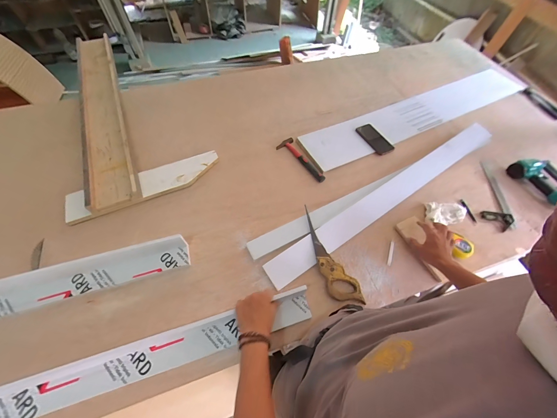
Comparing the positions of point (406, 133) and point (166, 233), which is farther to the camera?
point (406, 133)

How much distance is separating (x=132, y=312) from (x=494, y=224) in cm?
114.0

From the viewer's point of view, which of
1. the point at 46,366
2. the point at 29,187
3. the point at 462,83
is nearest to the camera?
the point at 46,366

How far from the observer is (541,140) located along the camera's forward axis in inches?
37.94

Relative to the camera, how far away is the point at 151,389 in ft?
1.794

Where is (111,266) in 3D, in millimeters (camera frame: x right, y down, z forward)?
(-473, 164, 672)

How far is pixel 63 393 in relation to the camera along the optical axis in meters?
0.529

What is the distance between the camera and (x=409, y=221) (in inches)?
30.47

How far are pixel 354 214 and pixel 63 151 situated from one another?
3.626 feet

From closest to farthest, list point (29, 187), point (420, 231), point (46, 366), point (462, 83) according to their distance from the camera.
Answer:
point (46, 366), point (420, 231), point (29, 187), point (462, 83)

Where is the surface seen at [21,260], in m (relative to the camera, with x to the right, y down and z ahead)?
(-0.857, 0.171, 0.789)

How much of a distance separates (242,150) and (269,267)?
500mm

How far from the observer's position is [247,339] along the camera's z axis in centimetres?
44.9

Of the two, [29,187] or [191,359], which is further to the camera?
[29,187]

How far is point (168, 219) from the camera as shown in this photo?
76.2cm

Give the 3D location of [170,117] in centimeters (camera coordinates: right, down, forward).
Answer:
(-51.4, -43.6, 113.1)

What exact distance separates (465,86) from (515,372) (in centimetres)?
140.5

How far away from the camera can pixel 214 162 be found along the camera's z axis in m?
0.907

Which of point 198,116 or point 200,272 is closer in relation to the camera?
point 200,272

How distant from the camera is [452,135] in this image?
3.295ft

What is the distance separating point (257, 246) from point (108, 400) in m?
0.483

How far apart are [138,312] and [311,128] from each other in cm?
90.9

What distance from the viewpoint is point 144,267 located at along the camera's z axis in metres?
0.675
